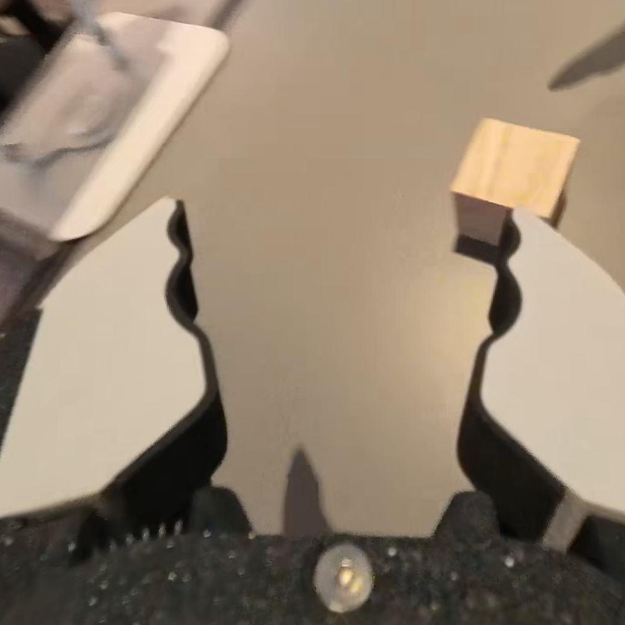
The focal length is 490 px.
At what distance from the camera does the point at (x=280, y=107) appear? It's roughly 36.9cm from the lens.
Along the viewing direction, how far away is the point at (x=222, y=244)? It's about 34.5cm away.
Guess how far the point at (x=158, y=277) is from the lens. Its depth is about 9.7cm.
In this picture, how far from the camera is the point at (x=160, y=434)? Maybe 7.1cm.
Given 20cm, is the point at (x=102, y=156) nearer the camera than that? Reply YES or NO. NO
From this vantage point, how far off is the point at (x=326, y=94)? 35.9cm or so.
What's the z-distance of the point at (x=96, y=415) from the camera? Depth: 7.4cm.
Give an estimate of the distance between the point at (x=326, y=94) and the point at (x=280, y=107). I'd say 3.8cm.
